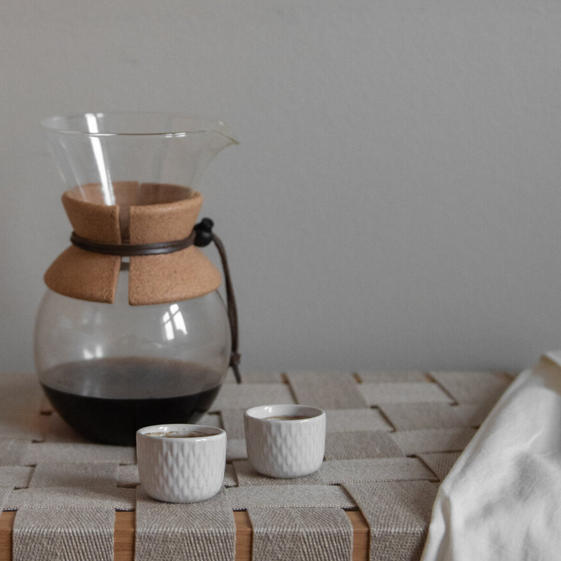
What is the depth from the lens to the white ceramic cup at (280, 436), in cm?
73.2
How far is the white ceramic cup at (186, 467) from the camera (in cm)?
68.2
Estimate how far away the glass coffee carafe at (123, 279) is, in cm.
82.0
